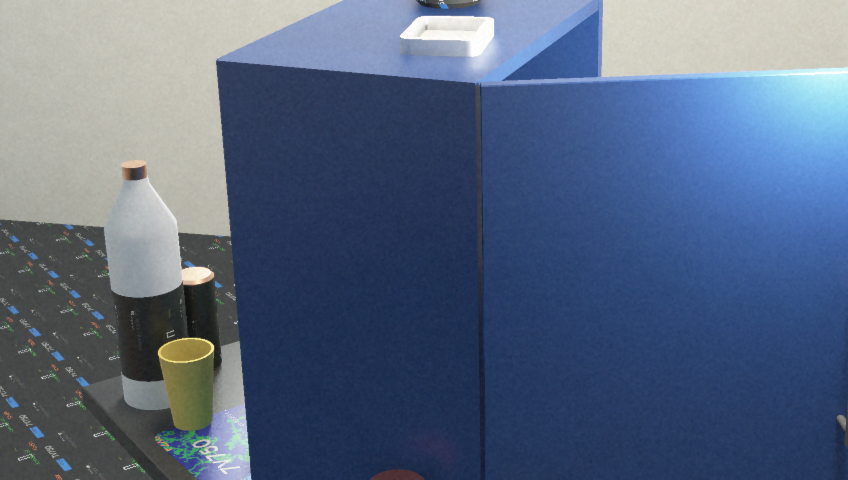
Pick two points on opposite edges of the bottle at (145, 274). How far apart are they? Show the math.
Real size ≈ 31.8 cm
Edge pixels: (132, 160), (162, 408)
Size in the image = √((162 − 132)² + (408 − 160)²) = 250 px
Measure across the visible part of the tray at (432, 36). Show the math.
Real size ≈ 8.7 cm
Edge pixels: (400, 36), (492, 36)
Size in the image = 492 − 400 = 92 px
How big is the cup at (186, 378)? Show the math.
Real size ≈ 11.2 cm
Edge pixels: (186, 338), (186, 430)
Size in the image = 430 − 338 = 92 px
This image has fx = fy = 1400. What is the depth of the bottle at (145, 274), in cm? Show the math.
Distance = focal length × real size ÷ size in the image = 1400 × 31.8 ÷ 250 = 178.1 cm
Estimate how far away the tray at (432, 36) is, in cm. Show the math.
Distance = focal length × real size ÷ size in the image = 1400 × 8.7 ÷ 92 = 132.4 cm
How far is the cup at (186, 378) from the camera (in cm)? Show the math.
Distance = focal length × real size ÷ size in the image = 1400 × 11.2 ÷ 92 = 170.4 cm
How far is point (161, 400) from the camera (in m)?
1.752
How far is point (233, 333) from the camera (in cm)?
383.9
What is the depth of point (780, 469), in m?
1.305
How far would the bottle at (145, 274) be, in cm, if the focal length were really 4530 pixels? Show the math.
Distance = focal length × real size ÷ size in the image = 4530 × 31.8 ÷ 250 = 576.2 cm
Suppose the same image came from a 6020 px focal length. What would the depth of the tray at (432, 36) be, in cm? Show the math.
Distance = focal length × real size ÷ size in the image = 6020 × 8.7 ÷ 92 = 569.3 cm
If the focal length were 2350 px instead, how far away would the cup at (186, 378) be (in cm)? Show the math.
Distance = focal length × real size ÷ size in the image = 2350 × 11.2 ÷ 92 = 286.1 cm
